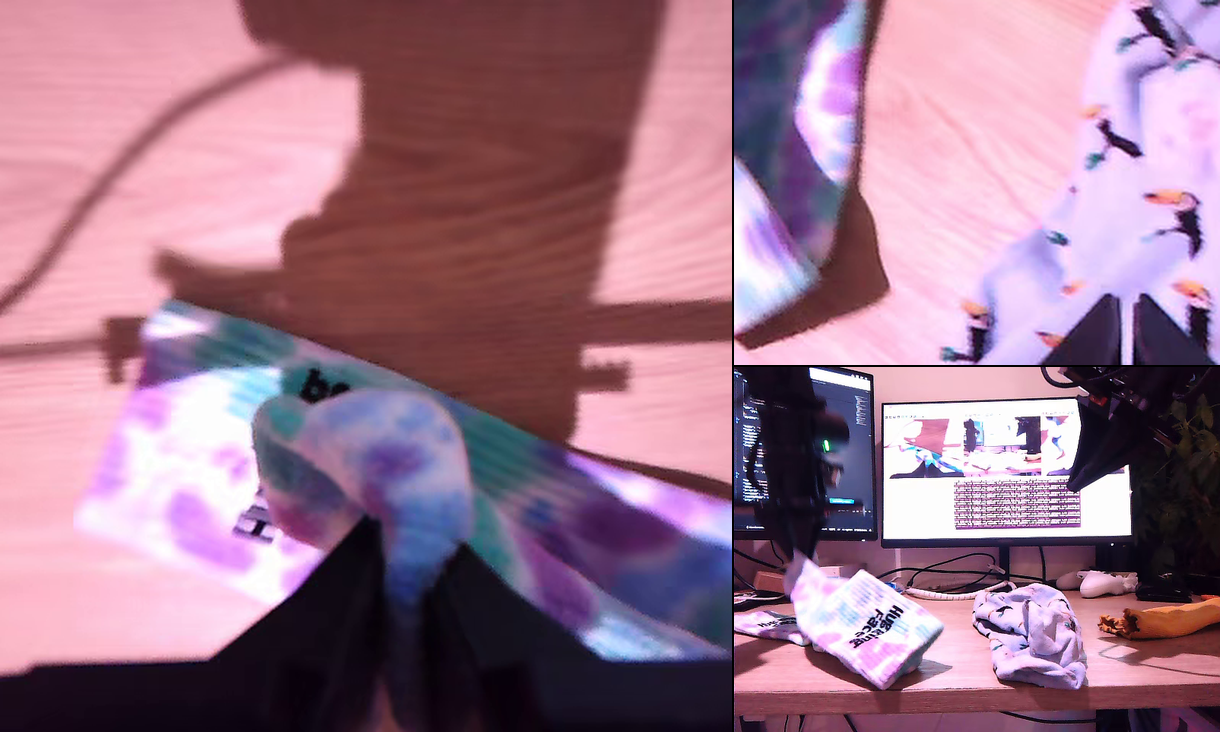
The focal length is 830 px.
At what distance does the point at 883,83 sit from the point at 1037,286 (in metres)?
0.12

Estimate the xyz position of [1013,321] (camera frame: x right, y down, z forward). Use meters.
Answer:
(0.013, 0.047, 0.284)

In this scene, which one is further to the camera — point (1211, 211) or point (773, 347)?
point (773, 347)

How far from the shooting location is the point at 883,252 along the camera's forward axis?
13.05 inches

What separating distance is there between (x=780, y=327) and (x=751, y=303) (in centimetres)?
3.5

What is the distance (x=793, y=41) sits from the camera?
363 millimetres

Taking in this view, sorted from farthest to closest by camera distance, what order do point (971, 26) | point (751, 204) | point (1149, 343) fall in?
point (971, 26) > point (751, 204) > point (1149, 343)

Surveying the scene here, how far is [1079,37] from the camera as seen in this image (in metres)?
0.33

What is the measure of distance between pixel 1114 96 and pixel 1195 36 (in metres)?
0.04

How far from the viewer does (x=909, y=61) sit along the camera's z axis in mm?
352

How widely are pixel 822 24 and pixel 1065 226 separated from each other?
0.448 ft

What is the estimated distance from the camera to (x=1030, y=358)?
251 mm

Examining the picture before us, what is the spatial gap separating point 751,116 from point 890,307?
0.328ft

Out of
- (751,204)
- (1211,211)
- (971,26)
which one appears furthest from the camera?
(971,26)

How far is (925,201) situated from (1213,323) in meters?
0.13

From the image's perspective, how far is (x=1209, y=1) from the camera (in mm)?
281

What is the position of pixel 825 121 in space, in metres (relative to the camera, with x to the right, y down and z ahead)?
(-0.060, -0.024, 0.345)

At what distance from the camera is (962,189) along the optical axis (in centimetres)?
32.7

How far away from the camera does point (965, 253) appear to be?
320mm

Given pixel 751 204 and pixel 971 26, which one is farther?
pixel 971 26

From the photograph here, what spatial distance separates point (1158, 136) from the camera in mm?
260

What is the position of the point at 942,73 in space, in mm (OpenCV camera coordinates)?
(-14, -44, 345)
